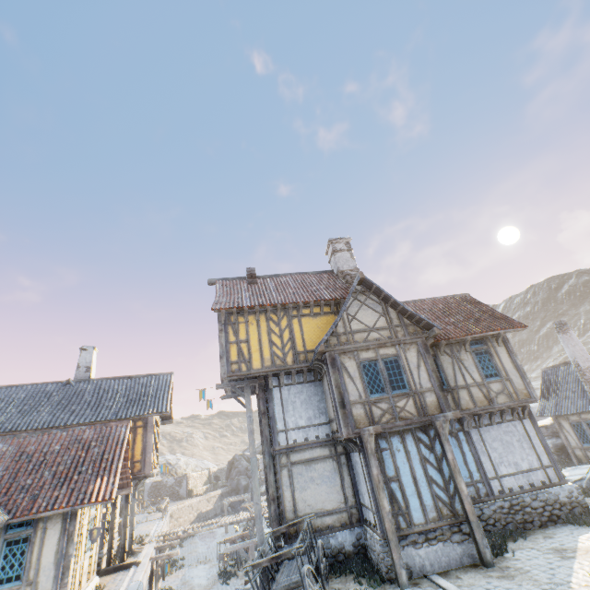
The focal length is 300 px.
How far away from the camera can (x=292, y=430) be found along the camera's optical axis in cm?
1216

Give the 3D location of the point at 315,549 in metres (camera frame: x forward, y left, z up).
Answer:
(9.30, -0.65, -8.03)

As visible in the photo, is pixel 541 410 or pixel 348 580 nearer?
pixel 348 580

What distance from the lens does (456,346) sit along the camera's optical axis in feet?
43.2

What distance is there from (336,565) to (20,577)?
10.5 metres

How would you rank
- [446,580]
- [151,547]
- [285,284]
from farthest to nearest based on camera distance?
[151,547] > [285,284] > [446,580]

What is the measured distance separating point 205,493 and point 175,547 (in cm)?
1163

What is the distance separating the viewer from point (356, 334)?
39.3ft

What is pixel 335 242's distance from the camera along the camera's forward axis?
18047mm

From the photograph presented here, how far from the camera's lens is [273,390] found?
1280 centimetres

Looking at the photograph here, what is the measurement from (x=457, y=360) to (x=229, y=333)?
10087mm

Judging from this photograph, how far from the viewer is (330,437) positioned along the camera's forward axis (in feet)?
40.0

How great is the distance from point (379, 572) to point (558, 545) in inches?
219

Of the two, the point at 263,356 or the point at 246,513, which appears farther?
the point at 246,513

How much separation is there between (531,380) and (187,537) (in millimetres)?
82431

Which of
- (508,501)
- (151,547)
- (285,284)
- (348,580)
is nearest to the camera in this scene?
(348,580)

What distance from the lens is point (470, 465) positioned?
11531mm

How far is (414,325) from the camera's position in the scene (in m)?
12.3

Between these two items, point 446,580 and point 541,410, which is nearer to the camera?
point 446,580

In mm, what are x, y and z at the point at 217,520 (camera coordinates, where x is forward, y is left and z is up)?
(20984, 5541, -16033)

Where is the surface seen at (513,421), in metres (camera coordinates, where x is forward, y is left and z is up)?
(12.36, -9.17, -5.31)

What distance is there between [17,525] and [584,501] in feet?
66.9

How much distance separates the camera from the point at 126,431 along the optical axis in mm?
13820
